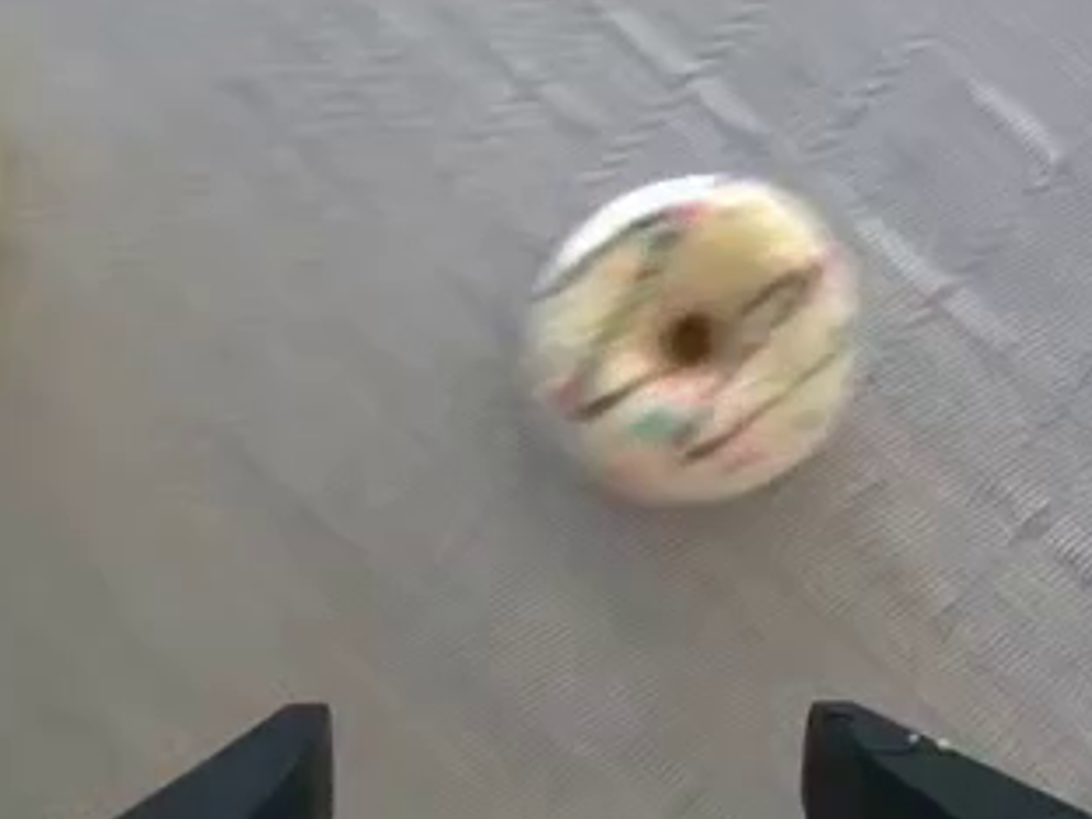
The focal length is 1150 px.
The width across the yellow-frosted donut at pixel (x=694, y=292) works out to 5 centimetres.
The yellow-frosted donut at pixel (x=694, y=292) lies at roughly 17 centimetres from the camera.
